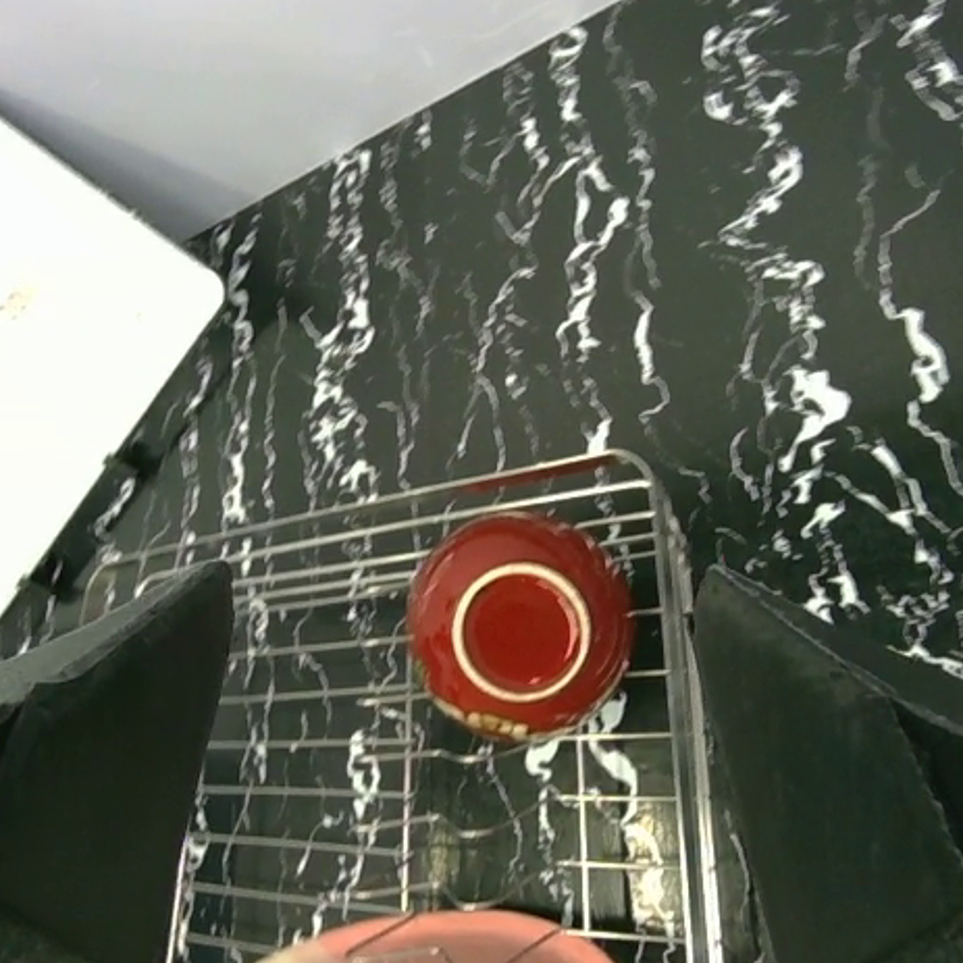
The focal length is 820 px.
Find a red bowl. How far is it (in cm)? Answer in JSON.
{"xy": [523, 631], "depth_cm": 35.6}
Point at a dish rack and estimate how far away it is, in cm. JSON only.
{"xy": [352, 803], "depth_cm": 51.3}
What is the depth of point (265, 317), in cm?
71.8
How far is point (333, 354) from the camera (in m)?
0.65
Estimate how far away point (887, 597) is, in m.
0.38
